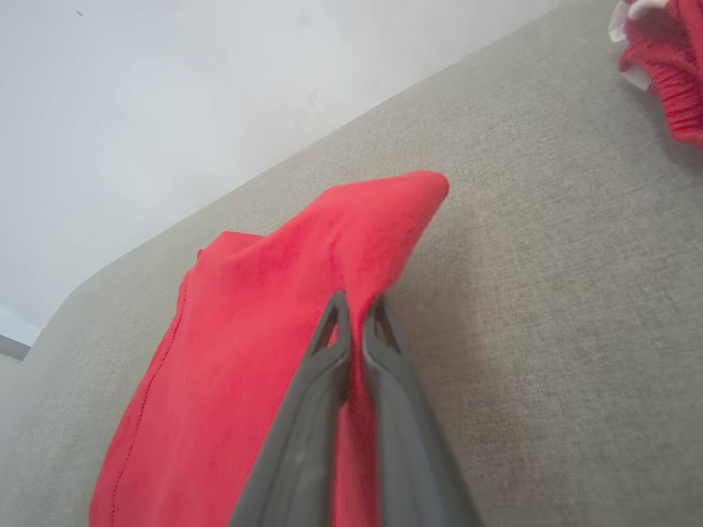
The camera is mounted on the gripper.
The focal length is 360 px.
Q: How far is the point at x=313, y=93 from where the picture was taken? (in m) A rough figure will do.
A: ~0.52 m
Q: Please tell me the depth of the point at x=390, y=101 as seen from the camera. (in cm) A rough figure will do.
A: ~36 cm
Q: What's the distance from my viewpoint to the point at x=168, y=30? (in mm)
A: ~480 mm
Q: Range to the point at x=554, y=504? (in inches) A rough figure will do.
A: ~4 in
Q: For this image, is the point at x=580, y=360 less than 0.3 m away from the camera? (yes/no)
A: yes
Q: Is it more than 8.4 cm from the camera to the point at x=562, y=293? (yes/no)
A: yes
